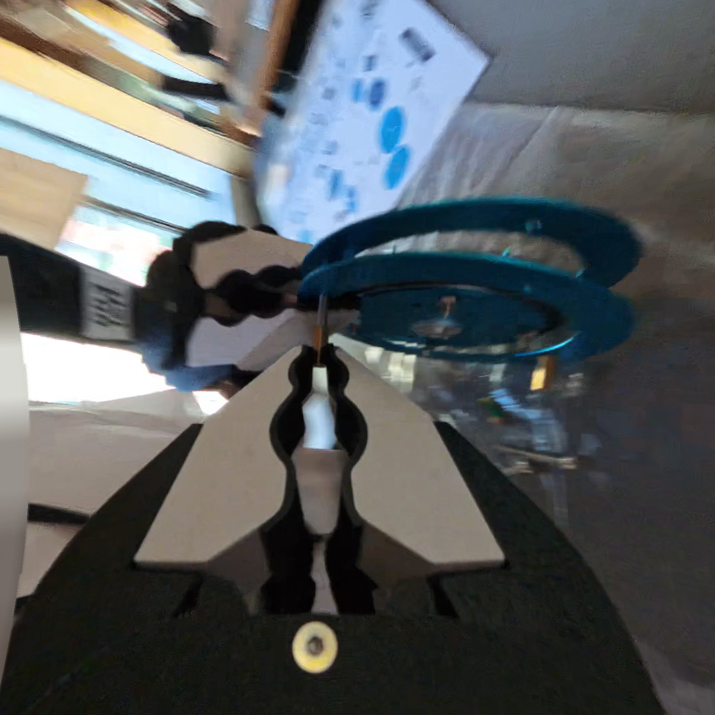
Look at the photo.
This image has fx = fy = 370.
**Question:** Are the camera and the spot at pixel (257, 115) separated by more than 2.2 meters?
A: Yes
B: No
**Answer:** B

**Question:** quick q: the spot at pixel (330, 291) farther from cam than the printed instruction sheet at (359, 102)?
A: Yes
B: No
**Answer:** B

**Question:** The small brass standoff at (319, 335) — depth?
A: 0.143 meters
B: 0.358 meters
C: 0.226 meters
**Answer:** A

